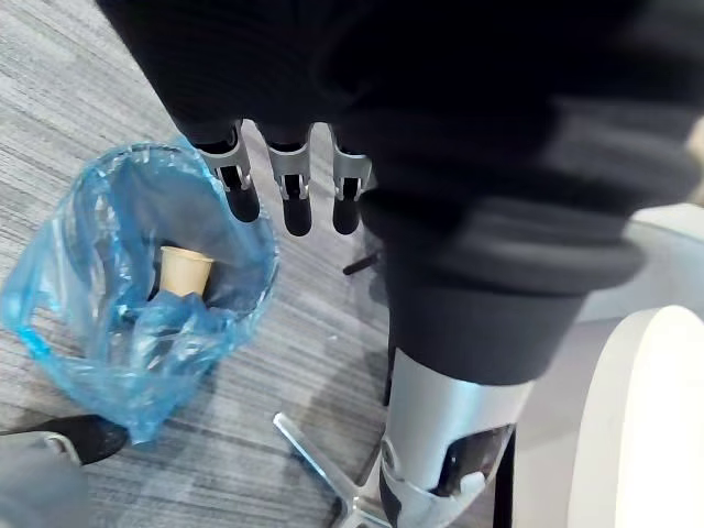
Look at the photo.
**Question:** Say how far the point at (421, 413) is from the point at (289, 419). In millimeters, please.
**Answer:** 638mm

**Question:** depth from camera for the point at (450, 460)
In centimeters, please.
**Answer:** 9cm

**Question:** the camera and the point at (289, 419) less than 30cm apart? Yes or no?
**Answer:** no

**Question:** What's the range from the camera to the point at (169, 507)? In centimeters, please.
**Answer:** 52cm

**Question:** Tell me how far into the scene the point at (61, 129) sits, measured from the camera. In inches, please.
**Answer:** 21in

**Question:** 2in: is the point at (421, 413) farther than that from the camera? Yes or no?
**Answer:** yes

